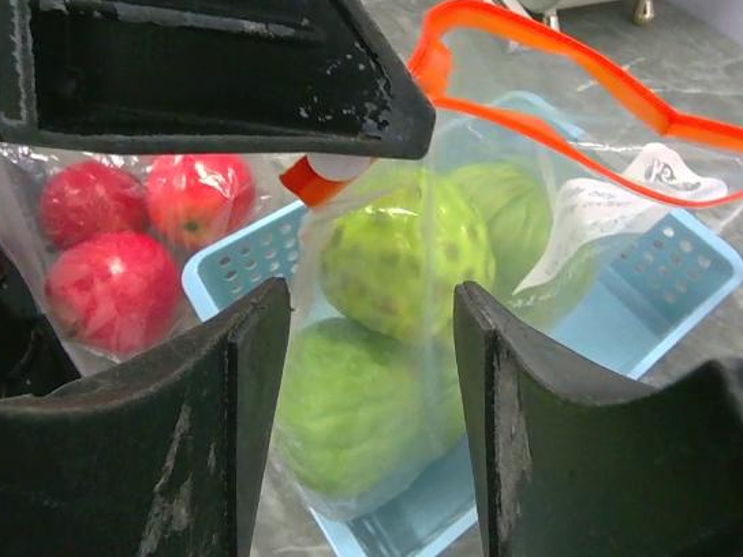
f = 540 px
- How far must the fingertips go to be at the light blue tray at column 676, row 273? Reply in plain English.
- roughly 30.4 cm
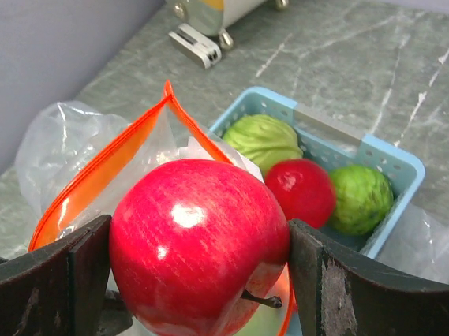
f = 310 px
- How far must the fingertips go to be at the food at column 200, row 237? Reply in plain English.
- roughly 4.2 cm
